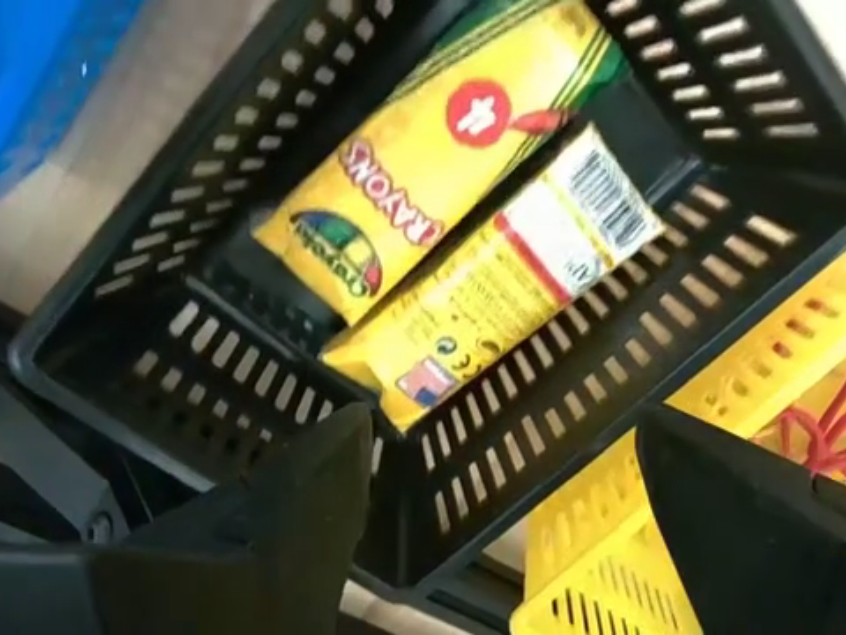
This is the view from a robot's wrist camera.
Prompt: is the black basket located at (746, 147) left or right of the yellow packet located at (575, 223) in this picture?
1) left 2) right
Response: 2

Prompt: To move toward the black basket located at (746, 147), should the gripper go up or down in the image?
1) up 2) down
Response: 1

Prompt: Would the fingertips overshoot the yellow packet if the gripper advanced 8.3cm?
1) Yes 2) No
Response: 1

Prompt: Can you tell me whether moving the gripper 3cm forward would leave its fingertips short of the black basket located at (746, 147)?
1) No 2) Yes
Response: 2

